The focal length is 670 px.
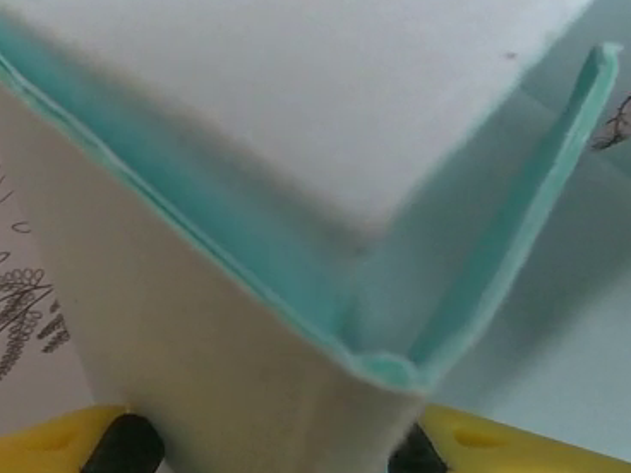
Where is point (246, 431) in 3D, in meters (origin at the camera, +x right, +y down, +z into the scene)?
(-0.007, 0.019, 0.067)

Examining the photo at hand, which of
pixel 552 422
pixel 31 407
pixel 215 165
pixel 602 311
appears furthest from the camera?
pixel 602 311

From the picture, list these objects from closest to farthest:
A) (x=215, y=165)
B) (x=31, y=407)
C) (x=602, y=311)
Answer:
(x=215, y=165), (x=31, y=407), (x=602, y=311)

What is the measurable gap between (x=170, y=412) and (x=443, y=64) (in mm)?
54

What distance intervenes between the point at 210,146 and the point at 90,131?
1.2cm

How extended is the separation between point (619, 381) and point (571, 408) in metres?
0.016

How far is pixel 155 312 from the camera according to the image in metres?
0.062

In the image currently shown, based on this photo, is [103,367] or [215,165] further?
[103,367]

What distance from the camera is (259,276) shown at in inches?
1.89

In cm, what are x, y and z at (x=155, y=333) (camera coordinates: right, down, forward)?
(-1.6, 1.0, 6.6)

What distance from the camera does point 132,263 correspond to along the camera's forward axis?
0.191 ft

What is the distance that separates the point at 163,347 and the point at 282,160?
0.030 meters

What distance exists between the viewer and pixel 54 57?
2.01 inches

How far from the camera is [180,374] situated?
6.9cm

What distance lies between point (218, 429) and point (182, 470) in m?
0.030

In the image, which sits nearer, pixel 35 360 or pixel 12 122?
pixel 12 122

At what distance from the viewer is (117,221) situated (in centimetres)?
5.5

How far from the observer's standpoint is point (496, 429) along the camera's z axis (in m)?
0.084

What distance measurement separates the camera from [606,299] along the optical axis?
0.177 meters

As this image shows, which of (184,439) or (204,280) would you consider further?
(184,439)

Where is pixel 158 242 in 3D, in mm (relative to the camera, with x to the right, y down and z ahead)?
(-12, 0, 52)

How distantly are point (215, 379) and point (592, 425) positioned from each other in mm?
120

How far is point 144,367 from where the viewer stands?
7.7 centimetres
